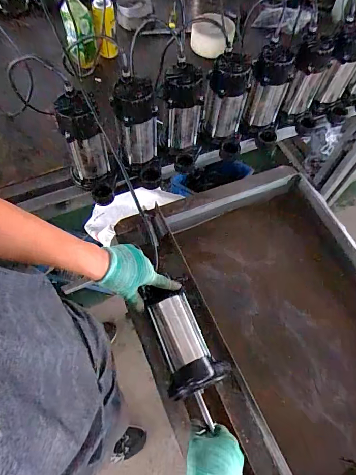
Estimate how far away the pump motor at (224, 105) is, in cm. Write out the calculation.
Endpoints: (226, 51), (215, 147)
True size ~ 25.8 cm
Apparent size = sqrt((226 - 215)**2 + (147 - 51)**2) = 97 px
Focal length ~ 320 px
Depth = focal length * true size / apparent size = 320 * 25.8 / 97 = 85.1 cm
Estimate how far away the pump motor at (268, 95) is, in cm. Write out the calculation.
Endpoints: (282, 45), (249, 133)
True size ~ 25.7 cm
Apparent size = sqrt((282 - 249)**2 + (133 - 45)**2) = 94 px
Depth = focal length * true size / apparent size = 320 * 25.7 / 94 = 87.5 cm
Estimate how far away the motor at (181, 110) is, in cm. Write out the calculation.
Endpoints: (183, 62), (183, 171)
True size ~ 28.4 cm
Apparent size = 171 - 62 = 109 px
Depth = focal length * true size / apparent size = 320 * 28.4 / 109 = 83.4 cm
